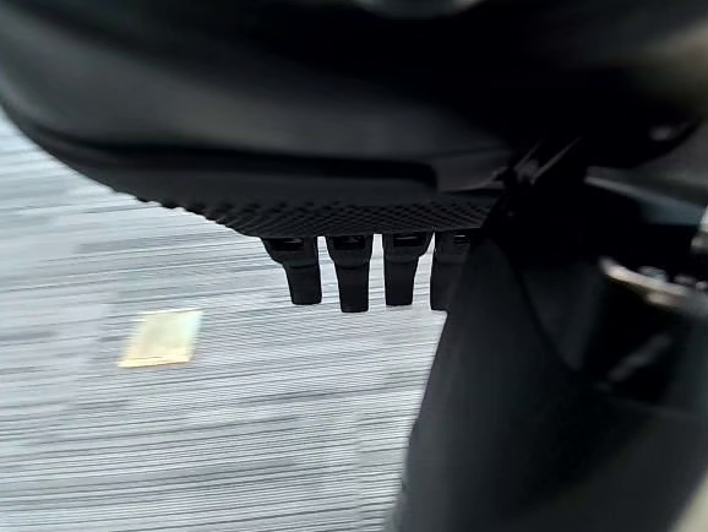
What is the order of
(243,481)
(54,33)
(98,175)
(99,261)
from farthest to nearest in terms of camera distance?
(99,261)
(243,481)
(98,175)
(54,33)

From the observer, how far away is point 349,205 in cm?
7.1

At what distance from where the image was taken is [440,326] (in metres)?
0.769

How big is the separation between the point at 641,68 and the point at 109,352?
94.0 centimetres

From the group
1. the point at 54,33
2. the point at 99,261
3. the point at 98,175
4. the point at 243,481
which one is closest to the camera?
the point at 54,33

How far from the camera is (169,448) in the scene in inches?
26.76

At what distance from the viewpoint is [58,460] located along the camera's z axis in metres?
0.679

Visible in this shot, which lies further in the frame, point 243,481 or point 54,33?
point 243,481

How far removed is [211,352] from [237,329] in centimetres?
6.6

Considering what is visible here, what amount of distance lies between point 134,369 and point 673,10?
0.898m

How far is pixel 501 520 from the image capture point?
0.066m

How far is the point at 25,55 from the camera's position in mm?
47

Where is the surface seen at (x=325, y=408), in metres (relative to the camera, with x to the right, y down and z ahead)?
(-0.054, 0.270, 0.703)

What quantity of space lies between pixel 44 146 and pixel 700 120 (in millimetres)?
96

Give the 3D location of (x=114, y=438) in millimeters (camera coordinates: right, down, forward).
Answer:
(-436, 314, 695)

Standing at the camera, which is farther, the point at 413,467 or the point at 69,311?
the point at 69,311

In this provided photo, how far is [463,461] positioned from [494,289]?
0.112 ft

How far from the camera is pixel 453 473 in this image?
72 mm

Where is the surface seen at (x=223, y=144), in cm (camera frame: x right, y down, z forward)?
(-2.0, -1.9, 5.8)

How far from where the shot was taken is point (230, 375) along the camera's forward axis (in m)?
0.745

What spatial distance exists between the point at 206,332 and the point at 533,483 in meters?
0.816

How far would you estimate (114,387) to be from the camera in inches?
29.43

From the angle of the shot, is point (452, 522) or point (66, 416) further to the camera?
point (66, 416)
